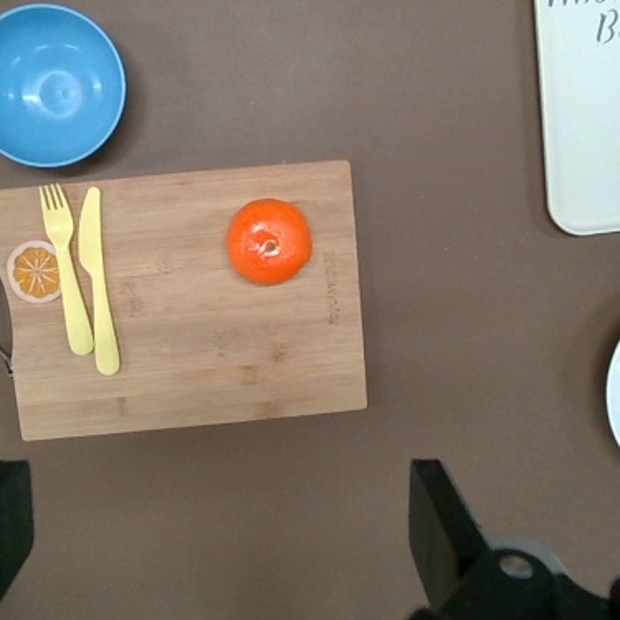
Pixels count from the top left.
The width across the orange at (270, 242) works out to 7.2 centimeters.
